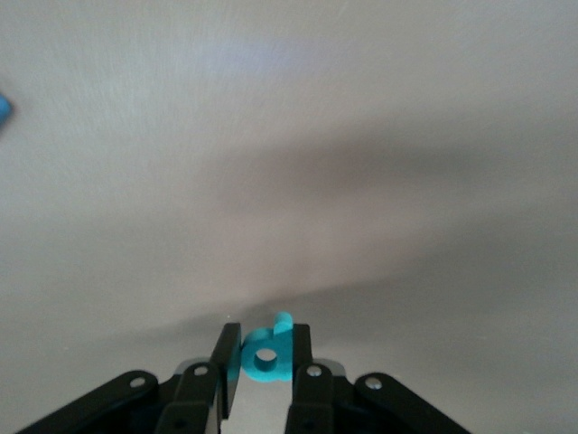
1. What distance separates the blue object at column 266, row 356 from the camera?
about 6.3 inches
